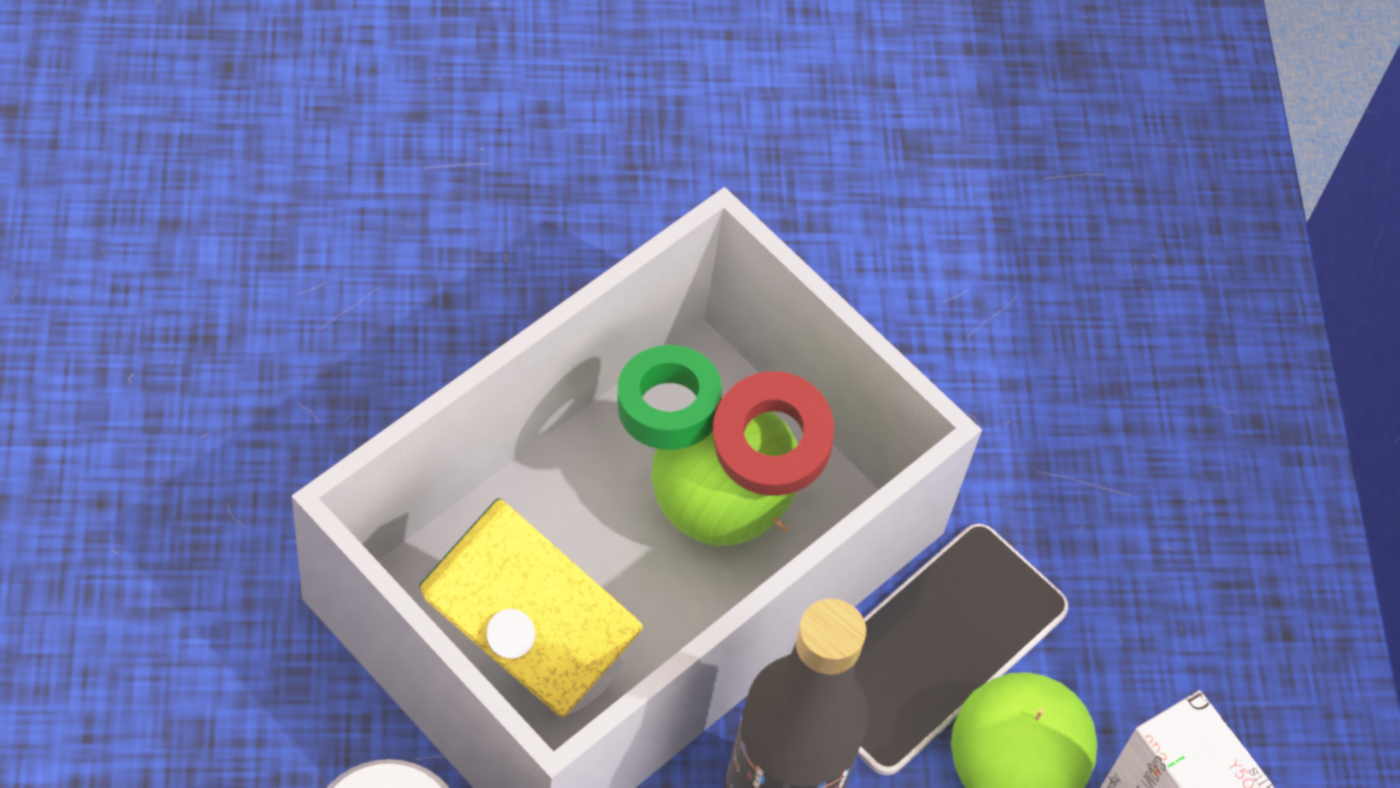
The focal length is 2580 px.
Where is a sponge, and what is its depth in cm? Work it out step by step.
Position in the image: (541, 592)
Endpoints: (456, 542), (603, 673)
Size in pixels = √((603 − 456)² + (673 − 542)²) = 197 px
True size ≈ 10.2 cm
Distance = focal length × true size / size in pixels = 2580 × 10.2 / 197 = 133.6 cm
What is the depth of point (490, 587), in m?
1.316
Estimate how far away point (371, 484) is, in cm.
134.1
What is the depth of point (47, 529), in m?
1.415
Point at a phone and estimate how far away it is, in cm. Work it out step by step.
Position in the image: (948, 641)
Endpoints: (888, 597), (974, 690)
Size in pixels = √((974 − 888)² + (690 − 597)²) = 127 px
True size ≈ 7.0 cm
Distance = focal length × true size / size in pixels = 2580 × 7.0 / 127 = 142.2 cm
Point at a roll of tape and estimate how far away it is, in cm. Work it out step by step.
Position in the image: (769, 399)
Endpoints: (773, 371), (773, 495)
Size in pixels = 495 − 371 = 124 px
True size ≈ 6.8 cm
Distance = focal length × true size / size in pixels = 2580 × 6.8 / 124 = 141.5 cm
